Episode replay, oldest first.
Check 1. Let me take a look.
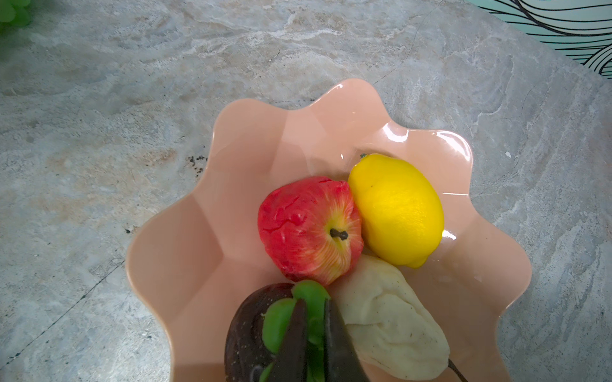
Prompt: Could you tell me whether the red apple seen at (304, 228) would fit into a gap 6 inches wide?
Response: Yes

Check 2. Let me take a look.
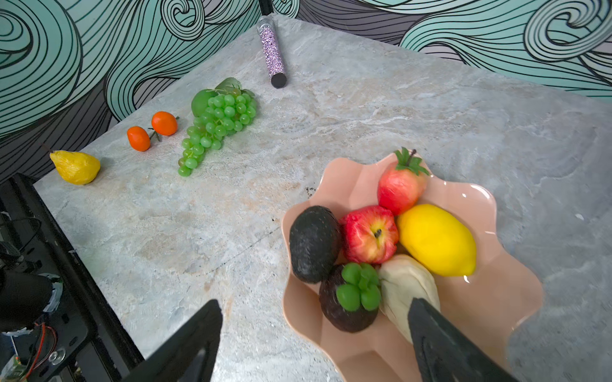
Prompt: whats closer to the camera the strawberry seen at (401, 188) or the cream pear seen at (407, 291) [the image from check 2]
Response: The cream pear, I think.

